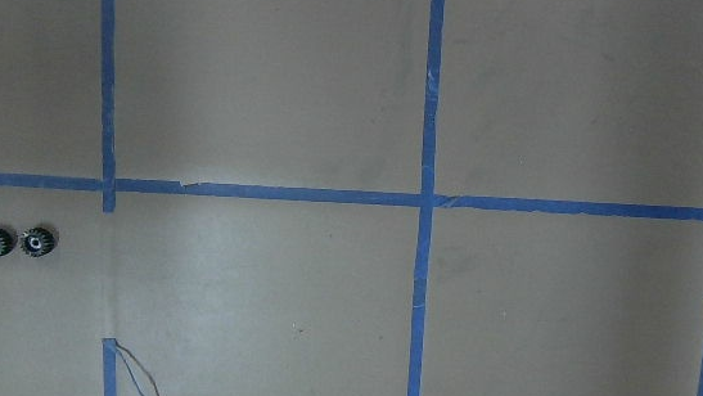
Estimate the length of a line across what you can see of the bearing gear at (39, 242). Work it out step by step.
Actual span ~ 2.5 cm
Opposite edges: (21, 242), (55, 242)
Span in pixels = 55 - 21 = 34 px
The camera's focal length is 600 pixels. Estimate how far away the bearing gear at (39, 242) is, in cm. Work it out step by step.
Depth = focal length * actual span / span in pixels = 600 * 2.5 / 34 = 44.1 cm
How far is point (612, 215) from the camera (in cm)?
46.8
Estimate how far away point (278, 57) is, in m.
0.446
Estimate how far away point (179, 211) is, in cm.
46.5
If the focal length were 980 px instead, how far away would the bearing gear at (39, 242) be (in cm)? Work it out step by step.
Depth = focal length * actual span / span in pixels = 980 * 2.5 / 34 = 72.1 cm
